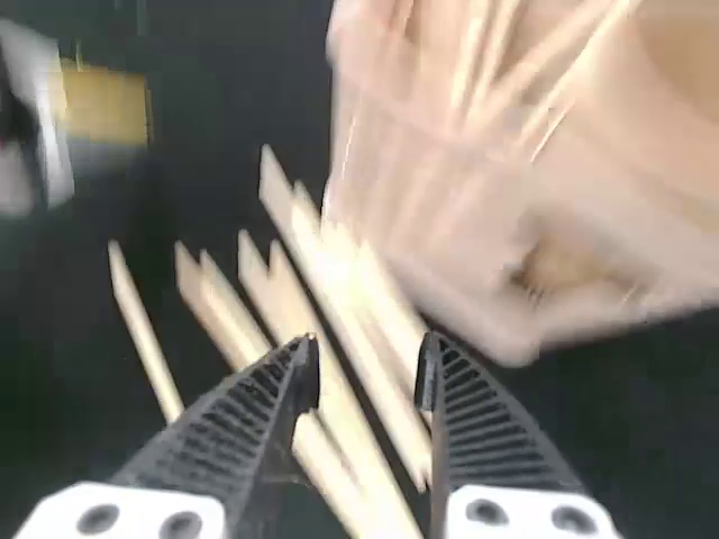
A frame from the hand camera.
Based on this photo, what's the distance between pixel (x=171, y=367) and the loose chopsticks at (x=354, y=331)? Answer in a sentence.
It comes to 8.9cm.
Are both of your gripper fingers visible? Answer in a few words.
Yes, both are visible.
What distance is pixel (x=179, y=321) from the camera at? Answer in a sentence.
It's about 24.8cm away.
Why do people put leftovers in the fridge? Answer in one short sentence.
The cold slows the growth of bacteria, so the food stays safe to eat for longer.
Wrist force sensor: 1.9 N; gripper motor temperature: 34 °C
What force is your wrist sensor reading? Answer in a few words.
1.9 N
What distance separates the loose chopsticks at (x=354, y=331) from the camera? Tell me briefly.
About 25.4cm.
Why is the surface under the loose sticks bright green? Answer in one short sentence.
The surface under the sticks isn't bright green; it is dark, close to black.
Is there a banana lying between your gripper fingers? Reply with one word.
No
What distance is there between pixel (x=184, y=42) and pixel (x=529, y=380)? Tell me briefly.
25.2cm or so.
